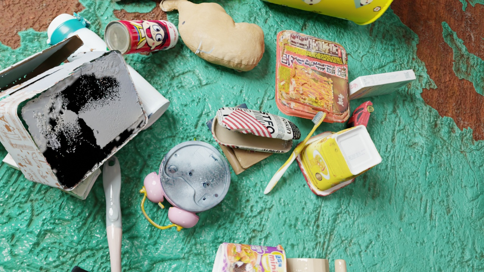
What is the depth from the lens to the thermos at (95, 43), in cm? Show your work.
Edges: (53, 19), (161, 115)
Physical size across the view ≈ 24.4 cm
Apparent size = sqrt((161 - 53)^2 + (115 - 19)^2) = 144 px
Focal length ≈ 350 px
Distance = focal length * physical size / apparent size = 350 * 24.4 / 144 = 59.3 cm
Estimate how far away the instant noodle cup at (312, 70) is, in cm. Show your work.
Edges: (309, 35), (309, 119)
Physical size across the view ≈ 17.2 cm
Apparent size = 119 - 35 = 84 px
Distance = focal length * physical size / apparent size = 350 * 17.2 / 84 = 71.7 cm
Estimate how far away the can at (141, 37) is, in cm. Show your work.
Edges: (104, 37), (178, 37)
Physical size across the view ≈ 12.9 cm
Apparent size = 178 - 104 = 74 px
Distance = focal length * physical size / apparent size = 350 * 12.9 / 74 = 61.0 cm
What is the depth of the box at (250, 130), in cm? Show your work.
Edges: (211, 123), (300, 136)
Physical size across the view ≈ 16.3 cm
Apparent size = sqrt((300 - 211)^2 + (136 - 123)^2) = 90 px
Distance = focal length * physical size / apparent size = 350 * 16.3 / 90 = 63.4 cm
